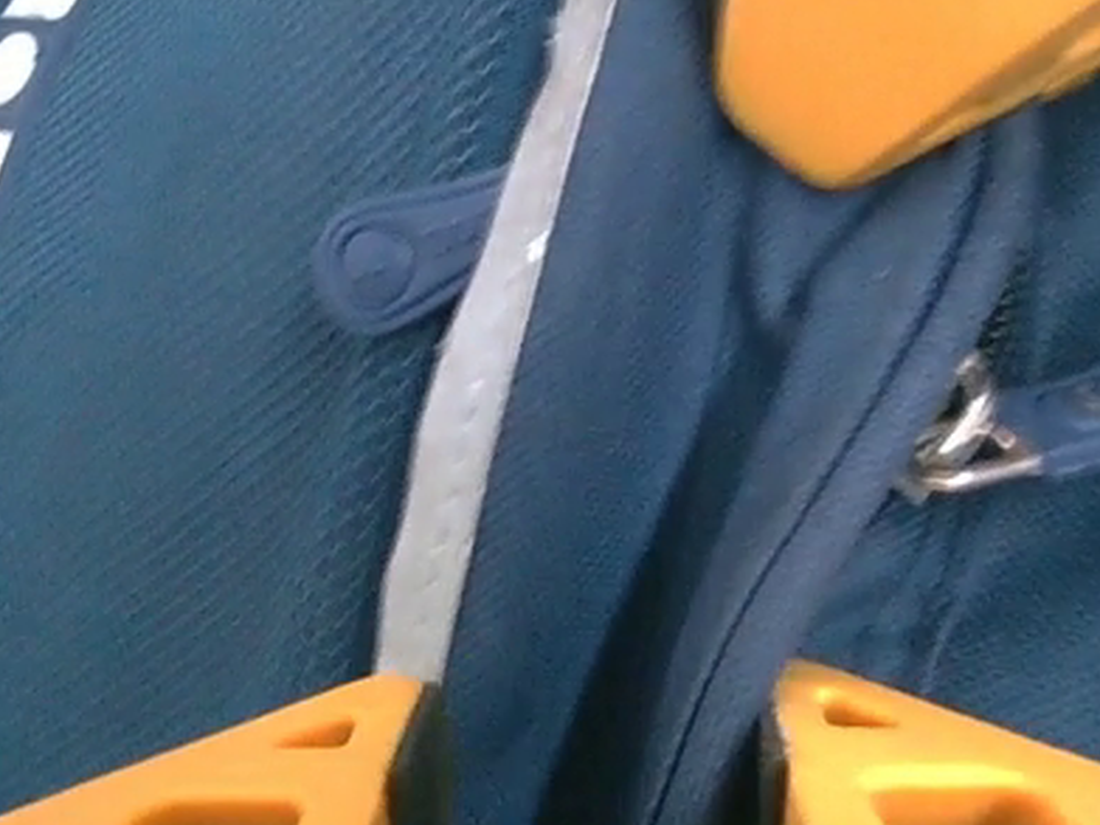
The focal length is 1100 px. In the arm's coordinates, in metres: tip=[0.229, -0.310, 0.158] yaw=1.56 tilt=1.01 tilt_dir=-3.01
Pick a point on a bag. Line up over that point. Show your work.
Bag: pixel (597, 356)
Spot straight below the gripper: (574, 714)
Gap right in the image ≈ 0.005 m
Gap up in the image ≈ 0.028 m
Image right, in the arm's axes = (cos(yaw), sin(yaw)) = (cos(1.56), sin(1.56)) = (0.011, 1.000)
Image up, in the arm's axes = (-sin(yaw), cos(yaw)) = (-1.000, 0.011)
Move = gap right * image right + gap up * image up = 0.005 * (0.011, 1.000) + 0.028 * (-1.000, 0.011) = (-0.028, 0.005) m
New position = tip + move = (0.229, -0.310) + (-0.028, 0.005) = (0.201, -0.305) m
Distance to move = sqrt((-0.028)^2 + 0.005^2) = 0.028 m
Lined up already (within 0.02 m)? 0.028 >= 0.02, so no
